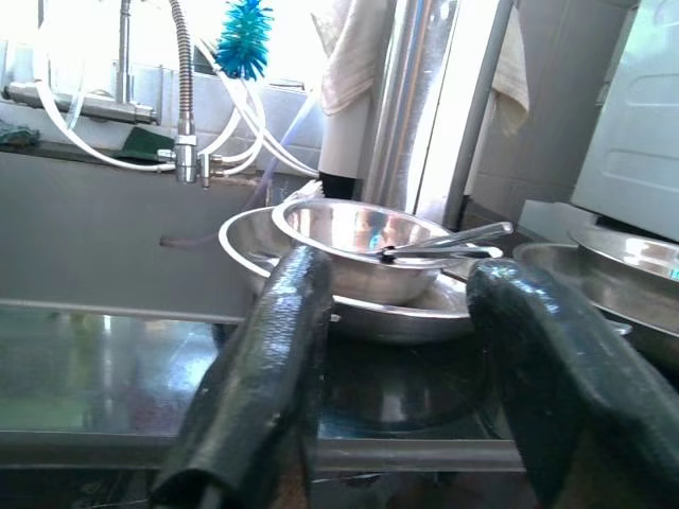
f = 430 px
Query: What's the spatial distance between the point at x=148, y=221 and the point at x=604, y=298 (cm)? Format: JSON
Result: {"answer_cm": 55}
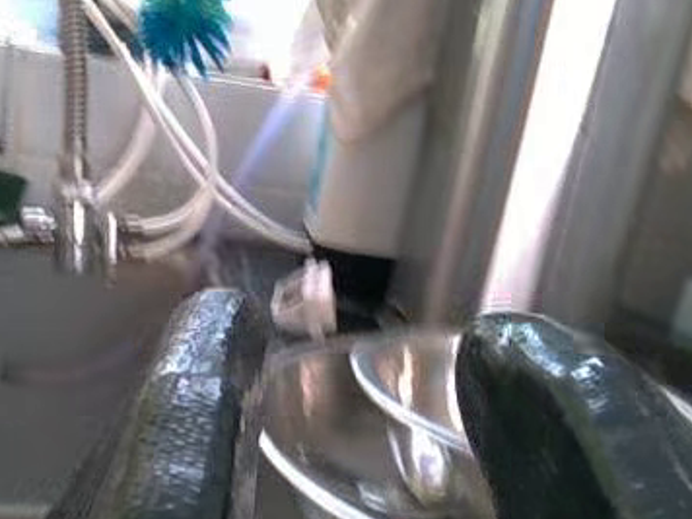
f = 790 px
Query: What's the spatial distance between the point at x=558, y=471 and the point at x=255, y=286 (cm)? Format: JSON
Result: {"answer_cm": 42}
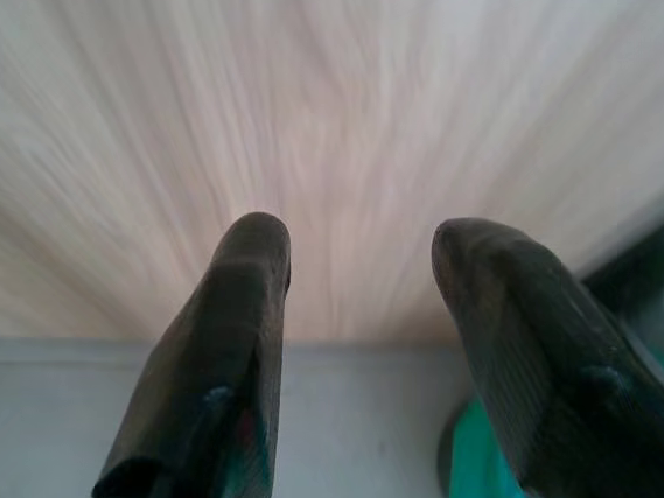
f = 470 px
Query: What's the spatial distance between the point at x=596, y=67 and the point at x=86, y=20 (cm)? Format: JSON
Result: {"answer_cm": 22}
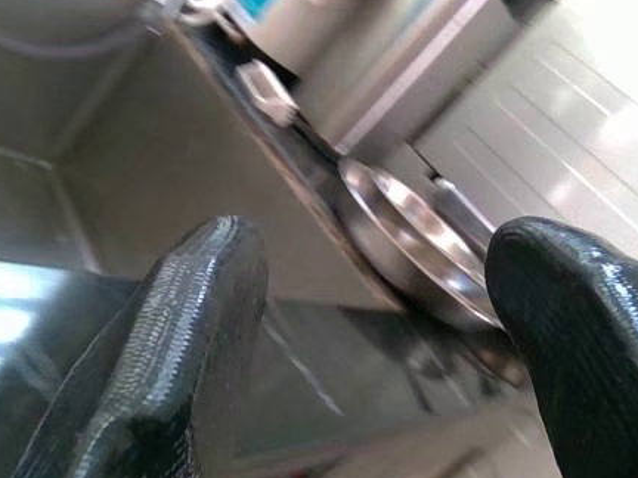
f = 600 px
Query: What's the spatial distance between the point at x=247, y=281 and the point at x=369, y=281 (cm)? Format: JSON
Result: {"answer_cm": 35}
